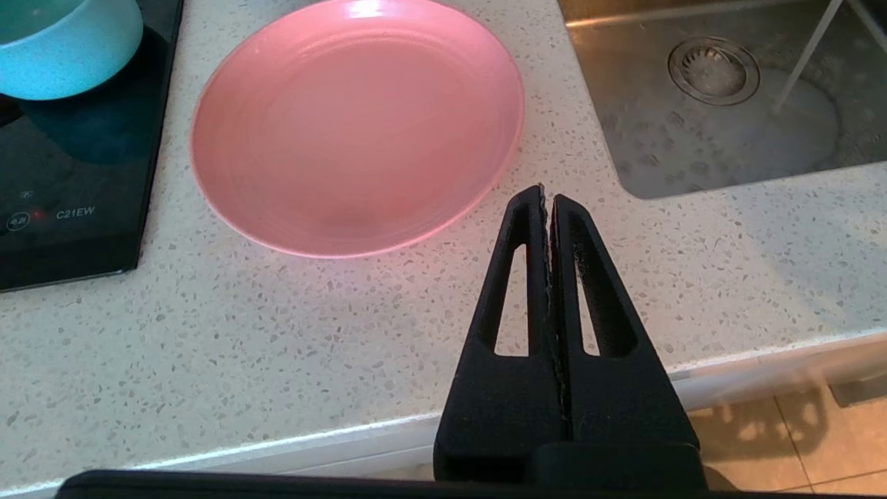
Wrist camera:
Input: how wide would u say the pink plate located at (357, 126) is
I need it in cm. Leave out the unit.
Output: 20.4
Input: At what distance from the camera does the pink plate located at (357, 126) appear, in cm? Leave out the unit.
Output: 34.4
